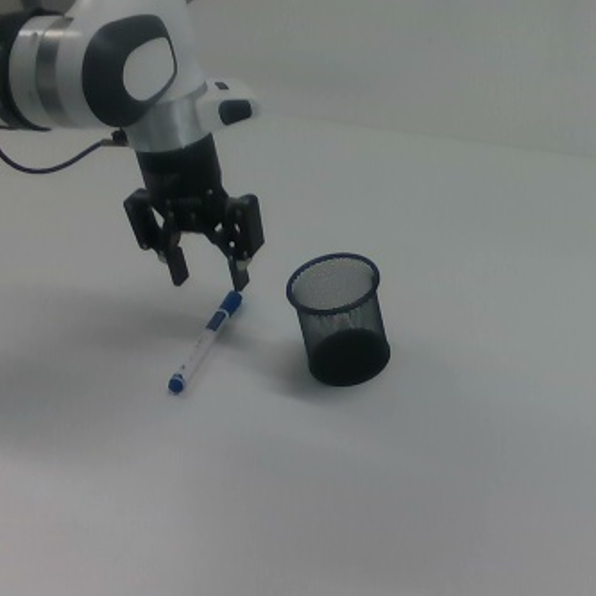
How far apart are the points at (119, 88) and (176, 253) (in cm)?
27.9
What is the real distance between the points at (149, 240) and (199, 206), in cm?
8.5
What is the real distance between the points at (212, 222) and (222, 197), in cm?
2.8
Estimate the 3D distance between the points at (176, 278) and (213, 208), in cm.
11.2
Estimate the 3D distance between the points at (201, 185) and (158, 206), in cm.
7.0
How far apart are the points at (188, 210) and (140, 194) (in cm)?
6.5
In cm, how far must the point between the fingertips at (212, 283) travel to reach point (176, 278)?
3.7
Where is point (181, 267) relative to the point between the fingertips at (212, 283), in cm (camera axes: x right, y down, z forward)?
-3.3, -1.6, 0.8
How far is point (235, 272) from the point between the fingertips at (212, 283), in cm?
4.7
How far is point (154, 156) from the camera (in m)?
1.03
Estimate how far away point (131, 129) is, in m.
1.00
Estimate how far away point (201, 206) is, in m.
1.06
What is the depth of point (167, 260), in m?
1.12
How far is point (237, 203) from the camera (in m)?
1.05
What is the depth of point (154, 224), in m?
1.12
